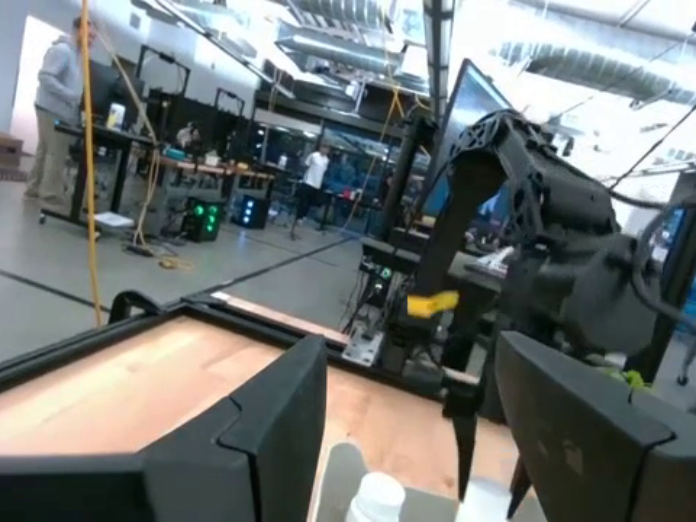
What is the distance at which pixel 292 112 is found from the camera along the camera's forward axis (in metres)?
5.620

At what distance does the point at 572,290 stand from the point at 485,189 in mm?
354

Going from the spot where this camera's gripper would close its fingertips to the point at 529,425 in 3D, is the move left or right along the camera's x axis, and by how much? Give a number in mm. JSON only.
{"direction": "right", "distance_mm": 20}

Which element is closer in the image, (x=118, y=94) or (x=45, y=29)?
(x=118, y=94)

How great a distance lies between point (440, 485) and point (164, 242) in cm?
433.5

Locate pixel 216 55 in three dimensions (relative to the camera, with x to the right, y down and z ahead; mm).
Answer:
(-1494, -2339, 5402)

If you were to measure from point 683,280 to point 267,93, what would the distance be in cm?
555.7

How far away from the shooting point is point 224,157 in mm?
5224

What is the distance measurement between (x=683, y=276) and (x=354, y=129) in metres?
5.141

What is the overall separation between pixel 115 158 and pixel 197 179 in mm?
786

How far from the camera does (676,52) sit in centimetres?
377.9

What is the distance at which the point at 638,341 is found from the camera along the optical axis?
0.297 meters

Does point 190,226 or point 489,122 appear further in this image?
point 190,226

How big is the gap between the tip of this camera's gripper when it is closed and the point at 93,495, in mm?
81

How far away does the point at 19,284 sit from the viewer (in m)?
2.846

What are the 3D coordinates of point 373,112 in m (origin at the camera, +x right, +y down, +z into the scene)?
(0.298, -1.736, 5.492)

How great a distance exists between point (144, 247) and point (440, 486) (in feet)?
13.322

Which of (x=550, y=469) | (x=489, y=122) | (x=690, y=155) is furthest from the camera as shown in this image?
(x=690, y=155)

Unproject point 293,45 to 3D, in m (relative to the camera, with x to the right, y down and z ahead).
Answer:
(-0.617, -2.446, 5.361)

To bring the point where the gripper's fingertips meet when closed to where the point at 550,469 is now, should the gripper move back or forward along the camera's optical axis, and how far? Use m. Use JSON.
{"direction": "back", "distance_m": 0.029}

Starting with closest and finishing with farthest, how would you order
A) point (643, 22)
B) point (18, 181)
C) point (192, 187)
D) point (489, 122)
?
point (489, 122) < point (643, 22) < point (192, 187) < point (18, 181)

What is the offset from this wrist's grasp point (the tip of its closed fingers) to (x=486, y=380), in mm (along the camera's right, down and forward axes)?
(98, 76, 265)

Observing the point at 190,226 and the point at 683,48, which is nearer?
the point at 683,48

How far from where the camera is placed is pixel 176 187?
4.703m

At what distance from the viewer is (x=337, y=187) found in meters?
5.708

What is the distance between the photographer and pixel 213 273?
13.189 ft

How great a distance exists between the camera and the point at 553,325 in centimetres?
31.9
